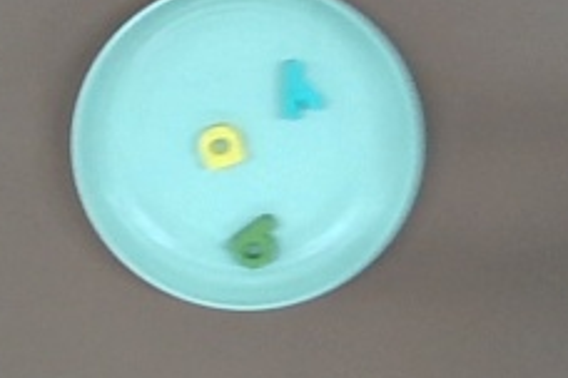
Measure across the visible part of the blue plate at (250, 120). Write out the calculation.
Real size ~ 19.9 cm
Edge pixels: (73, 144), (422, 144)
Apparent size = 422 - 73 = 349 px
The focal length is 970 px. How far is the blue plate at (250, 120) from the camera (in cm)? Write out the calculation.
Distance from the camera = focal length * real size / apparent size = 970 * 19.9 / 349 = 55.3 cm
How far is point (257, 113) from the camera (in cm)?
56.4
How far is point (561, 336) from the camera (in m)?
0.61
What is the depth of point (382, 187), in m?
0.57
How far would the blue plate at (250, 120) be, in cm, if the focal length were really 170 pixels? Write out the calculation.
Distance from the camera = focal length * real size / apparent size = 170 * 19.9 / 349 = 9.7 cm
